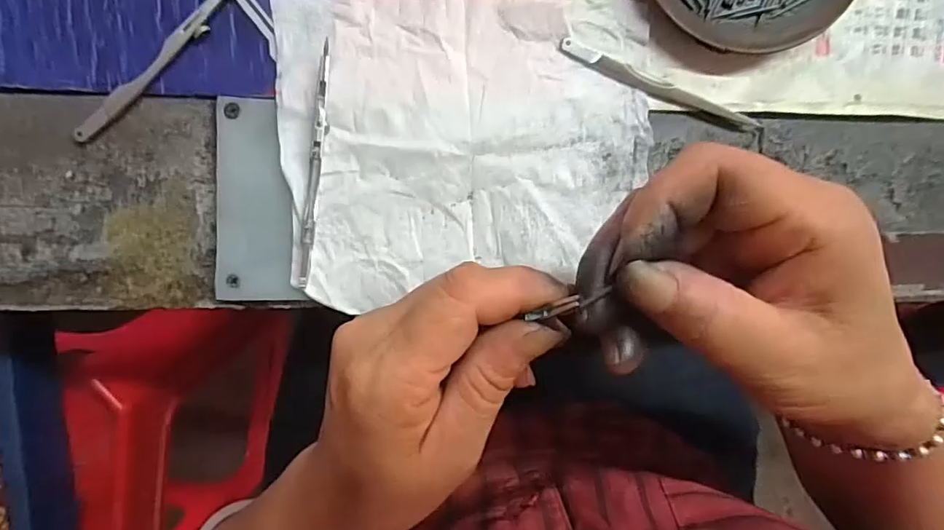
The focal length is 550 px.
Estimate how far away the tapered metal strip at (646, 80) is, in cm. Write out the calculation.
Edge pixels: (560, 42), (760, 131)
Real span ≈ 10.7 cm
Span in pixels = √((760 - 560)² + (131 - 42)²) = 219 px
Depth = focal length × real span / span in pixels = 550 × 10.7 / 219 = 26.9 cm
